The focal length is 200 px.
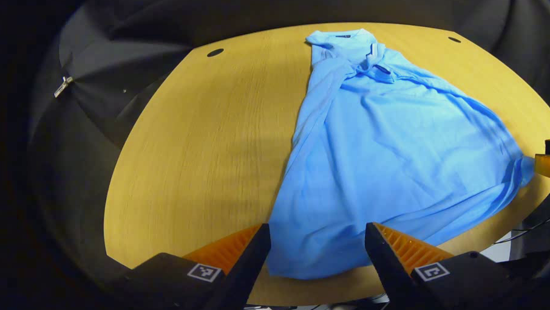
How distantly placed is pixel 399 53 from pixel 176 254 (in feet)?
1.742

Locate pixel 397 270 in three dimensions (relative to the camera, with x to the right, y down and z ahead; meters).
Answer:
(0.055, 0.067, 0.066)

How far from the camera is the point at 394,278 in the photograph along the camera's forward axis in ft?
0.219

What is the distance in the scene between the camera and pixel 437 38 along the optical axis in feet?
1.146

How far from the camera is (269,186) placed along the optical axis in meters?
0.202

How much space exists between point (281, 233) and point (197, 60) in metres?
0.557

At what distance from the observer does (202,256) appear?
0.092m

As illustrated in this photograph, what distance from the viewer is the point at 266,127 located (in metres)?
0.252

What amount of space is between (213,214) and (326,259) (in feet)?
0.411

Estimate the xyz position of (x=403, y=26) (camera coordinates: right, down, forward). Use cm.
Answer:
(42.4, -51.7, 42.5)

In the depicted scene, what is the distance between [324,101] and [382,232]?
19.7cm

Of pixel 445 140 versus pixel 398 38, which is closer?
pixel 445 140

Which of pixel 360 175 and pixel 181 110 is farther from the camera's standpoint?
pixel 181 110

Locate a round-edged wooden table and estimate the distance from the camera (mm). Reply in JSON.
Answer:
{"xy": [203, 148], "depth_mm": 258}

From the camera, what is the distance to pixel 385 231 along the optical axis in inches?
4.24

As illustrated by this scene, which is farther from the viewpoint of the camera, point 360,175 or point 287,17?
point 287,17

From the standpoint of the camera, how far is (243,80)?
0.340 metres

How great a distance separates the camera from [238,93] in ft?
1.041
